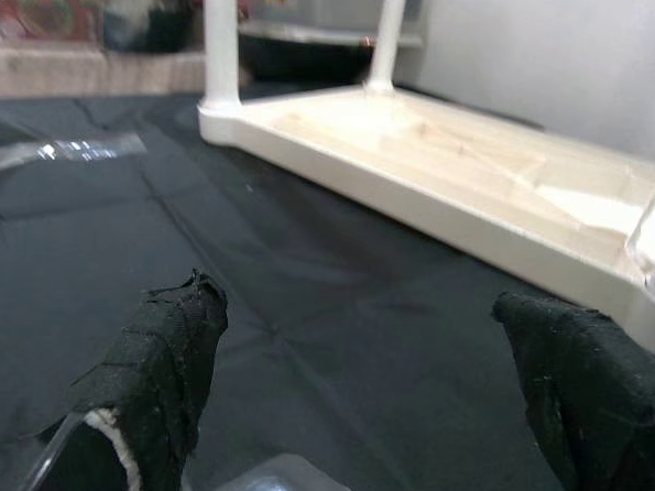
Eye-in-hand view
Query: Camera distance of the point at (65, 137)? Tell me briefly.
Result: Relative to the camera, the point at (65, 137) sits at a depth of 47.5 cm.
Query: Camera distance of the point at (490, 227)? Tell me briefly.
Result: Relative to the camera, the point at (490, 227) sits at a depth of 35.2 cm.
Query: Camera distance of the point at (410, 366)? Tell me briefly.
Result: Relative to the camera, the point at (410, 366) sits at a depth of 24.4 cm.
